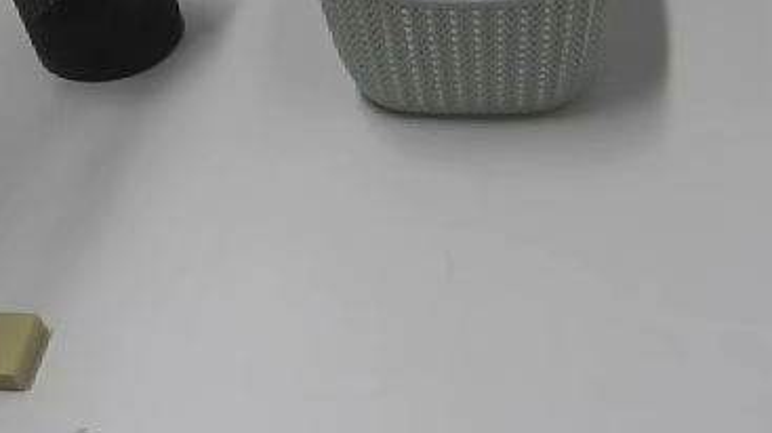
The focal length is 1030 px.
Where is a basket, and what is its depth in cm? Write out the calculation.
Pixel: (428, 49)
Edge pixels: (324, 6), (608, 6)
Apparent size = 608 - 324 = 284 px
Real size ~ 13.1 cm
Distance from the camera = focal length * real size / apparent size = 1030 * 13.1 / 284 = 47.5 cm
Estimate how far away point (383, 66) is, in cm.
49.1
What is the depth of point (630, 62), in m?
0.54
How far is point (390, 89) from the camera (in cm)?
50.2
